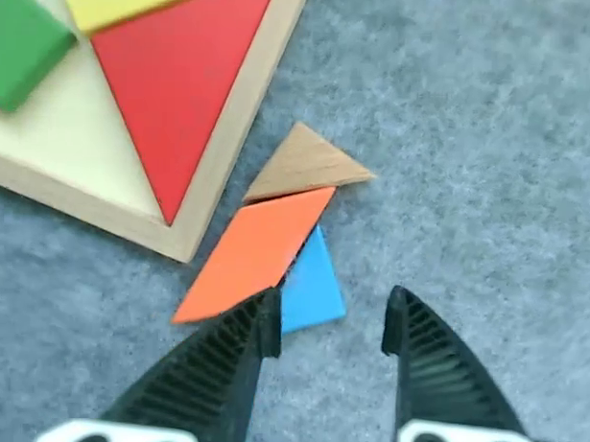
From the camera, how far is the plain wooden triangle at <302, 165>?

I'd estimate 0.148 m.

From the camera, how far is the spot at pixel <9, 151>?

I'd estimate 0.155 m.

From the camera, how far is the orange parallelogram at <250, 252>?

I'd estimate 0.148 m.

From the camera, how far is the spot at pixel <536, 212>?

I'd estimate 0.157 m.

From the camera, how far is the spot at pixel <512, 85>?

I'd estimate 0.154 m.

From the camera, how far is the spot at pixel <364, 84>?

I'd estimate 0.155 m.

